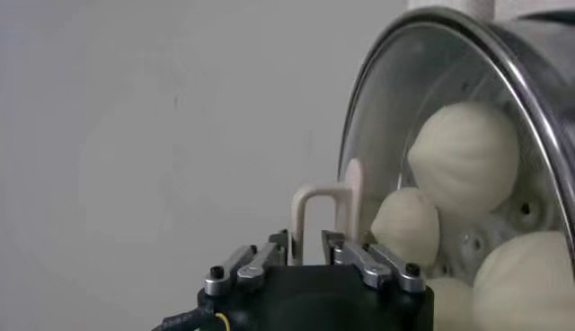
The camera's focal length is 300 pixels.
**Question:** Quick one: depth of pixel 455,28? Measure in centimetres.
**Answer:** About 12.5 centimetres.

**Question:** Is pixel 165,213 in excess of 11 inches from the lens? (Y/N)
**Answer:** Y.

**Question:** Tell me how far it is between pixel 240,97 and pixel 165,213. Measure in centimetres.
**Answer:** Close to 22.9 centimetres.

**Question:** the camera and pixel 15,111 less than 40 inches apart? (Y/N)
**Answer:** Y.

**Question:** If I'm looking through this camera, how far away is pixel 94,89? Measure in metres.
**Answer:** Depth: 0.479 metres.

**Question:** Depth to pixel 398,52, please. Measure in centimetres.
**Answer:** Depth: 22.0 centimetres.

